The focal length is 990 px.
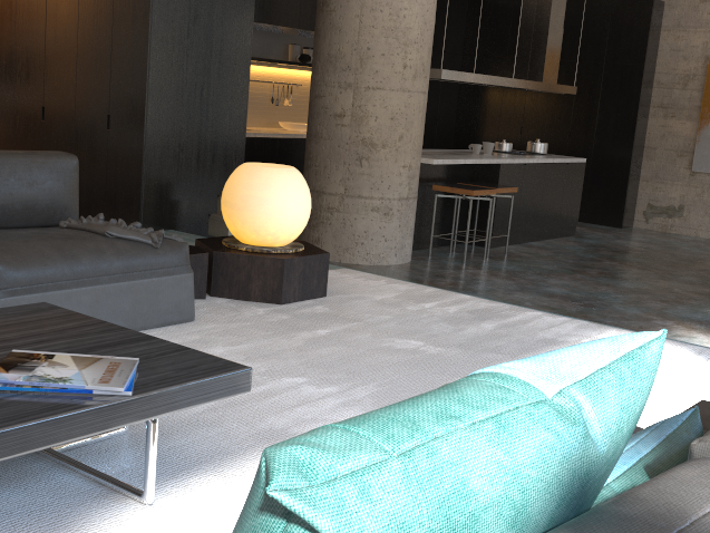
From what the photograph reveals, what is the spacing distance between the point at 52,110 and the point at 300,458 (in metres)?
6.81

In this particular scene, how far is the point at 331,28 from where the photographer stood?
8.64 metres

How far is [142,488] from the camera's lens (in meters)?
2.53

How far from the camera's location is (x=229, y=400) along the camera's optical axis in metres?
3.31

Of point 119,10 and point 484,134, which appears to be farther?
point 484,134

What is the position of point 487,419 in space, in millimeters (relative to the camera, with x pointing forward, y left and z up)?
(899, -120, -139)

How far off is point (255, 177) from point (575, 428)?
402 cm

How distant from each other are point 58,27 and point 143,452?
501 centimetres

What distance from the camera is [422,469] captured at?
32.0 inches

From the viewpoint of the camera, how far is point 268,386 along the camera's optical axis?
138 inches

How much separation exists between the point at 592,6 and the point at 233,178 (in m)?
9.80

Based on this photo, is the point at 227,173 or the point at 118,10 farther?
the point at 227,173

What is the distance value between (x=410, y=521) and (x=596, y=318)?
690 centimetres

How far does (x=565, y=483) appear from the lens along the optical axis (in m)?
0.93

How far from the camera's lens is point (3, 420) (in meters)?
2.06

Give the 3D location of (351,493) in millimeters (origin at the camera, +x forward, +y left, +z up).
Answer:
(763, 3, -175)

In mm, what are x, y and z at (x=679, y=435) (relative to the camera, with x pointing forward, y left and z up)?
(1508, -491, -256)

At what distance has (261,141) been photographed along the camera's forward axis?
11419 millimetres

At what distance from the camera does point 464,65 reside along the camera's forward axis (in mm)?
14656

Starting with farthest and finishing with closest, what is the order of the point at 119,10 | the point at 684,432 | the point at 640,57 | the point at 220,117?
1. the point at 640,57
2. the point at 220,117
3. the point at 119,10
4. the point at 684,432

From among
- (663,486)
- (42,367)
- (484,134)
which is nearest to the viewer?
(663,486)

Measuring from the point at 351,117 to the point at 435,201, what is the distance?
1393 millimetres

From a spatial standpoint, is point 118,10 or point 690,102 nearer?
point 118,10
